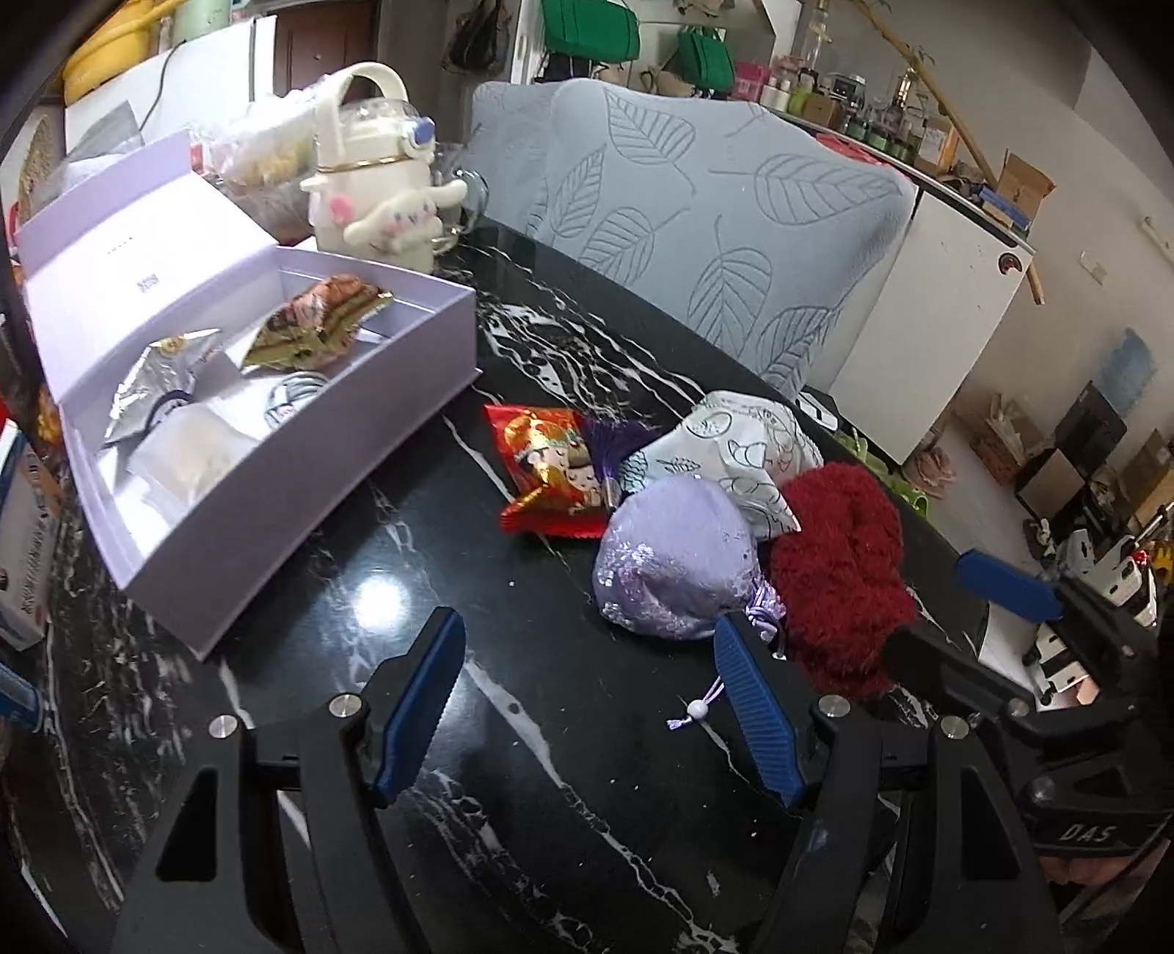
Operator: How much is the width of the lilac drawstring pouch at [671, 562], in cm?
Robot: Just about 6.0 centimeters.
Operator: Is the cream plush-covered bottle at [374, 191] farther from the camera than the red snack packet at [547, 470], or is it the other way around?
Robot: That would be the cream plush-covered bottle.
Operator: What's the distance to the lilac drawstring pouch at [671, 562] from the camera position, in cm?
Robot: It's 15.3 centimeters away.
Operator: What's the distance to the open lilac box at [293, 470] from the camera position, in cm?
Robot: Estimated at 15.7 centimeters.
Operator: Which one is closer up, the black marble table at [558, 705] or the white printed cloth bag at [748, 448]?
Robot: The black marble table is closer to the camera.
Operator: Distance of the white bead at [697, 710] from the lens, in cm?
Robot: Somewhere near 15.5 centimeters.
